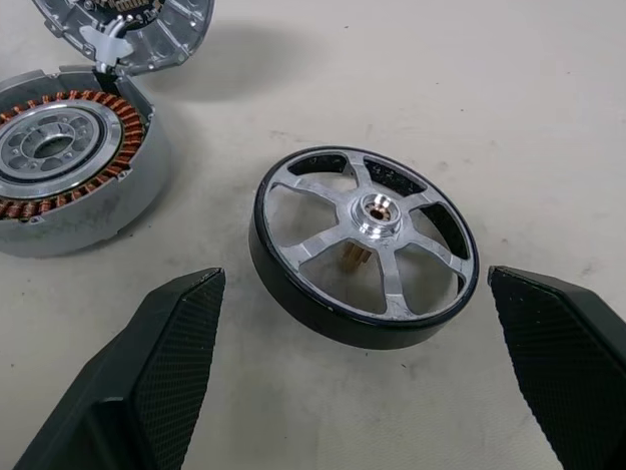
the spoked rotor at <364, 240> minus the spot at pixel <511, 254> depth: -3 cm
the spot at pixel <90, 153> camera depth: 15 cm
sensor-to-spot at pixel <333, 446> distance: 12 cm
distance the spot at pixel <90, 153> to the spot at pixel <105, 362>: 11 cm
